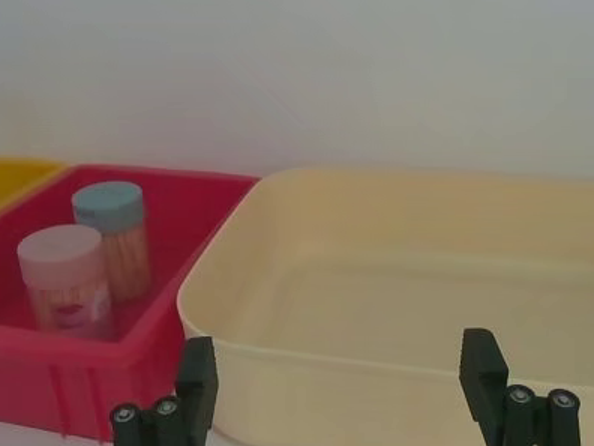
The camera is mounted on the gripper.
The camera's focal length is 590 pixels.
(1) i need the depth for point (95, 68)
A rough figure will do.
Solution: 56 cm
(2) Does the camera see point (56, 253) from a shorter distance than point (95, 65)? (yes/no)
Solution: yes
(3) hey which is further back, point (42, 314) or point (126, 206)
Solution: point (126, 206)
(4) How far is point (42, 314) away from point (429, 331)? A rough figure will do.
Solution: 26 cm
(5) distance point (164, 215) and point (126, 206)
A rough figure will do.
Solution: 10 cm
